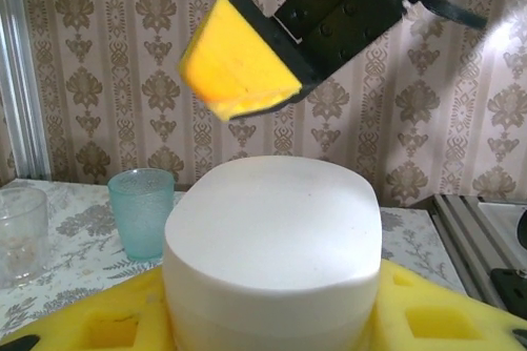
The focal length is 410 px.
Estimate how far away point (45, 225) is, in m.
0.47
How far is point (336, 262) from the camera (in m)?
0.06
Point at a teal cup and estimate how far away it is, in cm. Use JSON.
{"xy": [142, 191], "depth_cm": 50.2}
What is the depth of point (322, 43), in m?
0.20
